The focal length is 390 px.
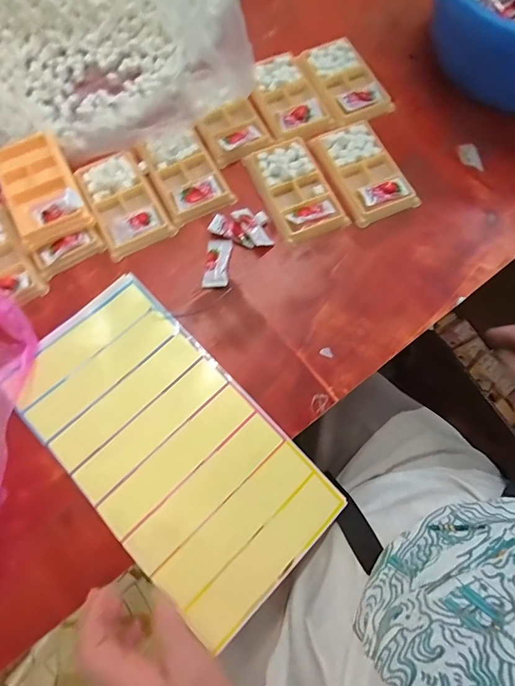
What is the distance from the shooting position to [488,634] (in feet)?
0.668

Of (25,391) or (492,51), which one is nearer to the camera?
(25,391)

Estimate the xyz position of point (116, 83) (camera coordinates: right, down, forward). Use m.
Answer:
(-0.190, -0.351, 0.533)

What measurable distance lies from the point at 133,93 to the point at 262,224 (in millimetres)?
260

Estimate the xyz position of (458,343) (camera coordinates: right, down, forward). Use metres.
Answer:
(0.529, 0.001, 1.037)

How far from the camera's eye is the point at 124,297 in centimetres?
44.0

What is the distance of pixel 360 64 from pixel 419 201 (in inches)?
8.14

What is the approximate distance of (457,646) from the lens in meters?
0.203

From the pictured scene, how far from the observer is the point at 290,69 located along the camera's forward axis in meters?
0.526

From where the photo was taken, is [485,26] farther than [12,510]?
Yes

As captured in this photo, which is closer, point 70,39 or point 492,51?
point 492,51

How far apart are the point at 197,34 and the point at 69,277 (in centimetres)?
39.5

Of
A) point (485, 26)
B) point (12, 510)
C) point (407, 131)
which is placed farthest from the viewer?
point (407, 131)

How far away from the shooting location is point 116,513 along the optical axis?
36.6 cm

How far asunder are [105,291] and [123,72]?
32.0 centimetres

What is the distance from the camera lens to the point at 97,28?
553mm

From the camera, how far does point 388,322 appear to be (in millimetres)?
424

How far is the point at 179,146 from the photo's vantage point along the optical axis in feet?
1.612

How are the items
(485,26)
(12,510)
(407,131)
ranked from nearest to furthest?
(12,510), (485,26), (407,131)

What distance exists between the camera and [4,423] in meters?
0.383

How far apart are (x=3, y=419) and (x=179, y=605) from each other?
0.784 ft

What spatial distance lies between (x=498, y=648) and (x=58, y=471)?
36.3cm

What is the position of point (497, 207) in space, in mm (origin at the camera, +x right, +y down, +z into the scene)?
(285, -161, 468)
